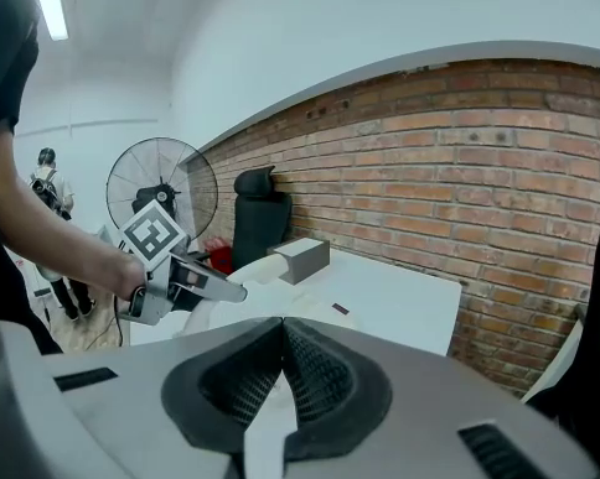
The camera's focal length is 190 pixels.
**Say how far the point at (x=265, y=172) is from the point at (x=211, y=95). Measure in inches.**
37.2 inches

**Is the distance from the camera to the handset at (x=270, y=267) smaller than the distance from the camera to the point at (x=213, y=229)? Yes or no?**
yes

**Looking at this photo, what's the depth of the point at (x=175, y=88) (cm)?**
176.7 centimeters

